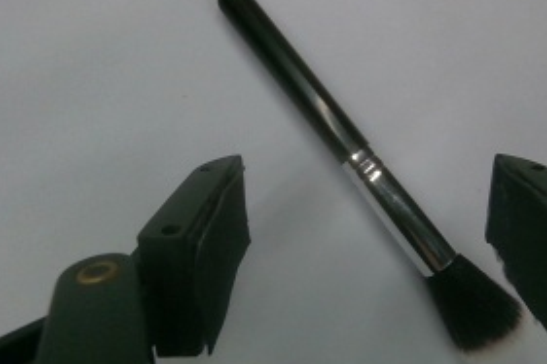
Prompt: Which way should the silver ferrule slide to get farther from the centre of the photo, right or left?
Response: right

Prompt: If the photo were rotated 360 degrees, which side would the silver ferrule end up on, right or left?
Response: right

